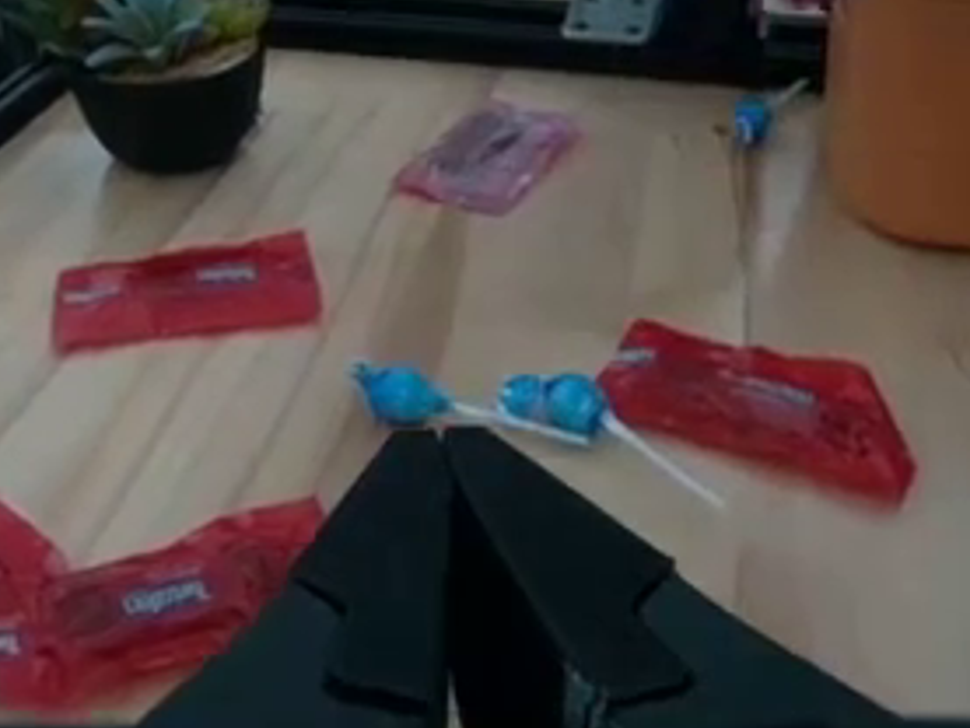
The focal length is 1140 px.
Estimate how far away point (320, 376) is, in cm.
43.5
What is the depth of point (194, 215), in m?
0.547
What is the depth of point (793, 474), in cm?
38.0
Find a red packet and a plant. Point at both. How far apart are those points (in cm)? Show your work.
Red packet: at (194, 292), depth: about 48.1 cm
Plant: at (148, 33), depth: about 52.5 cm
Difference across the image: about 12.3 cm
Depth difference = 52.5 - 48.1 = 4.4 cm
Straight-line distance = sqrt(difference across the image^2 + depth difference^2) = sqrt(12.3^2 + 4.4^2) = 13.1 cm
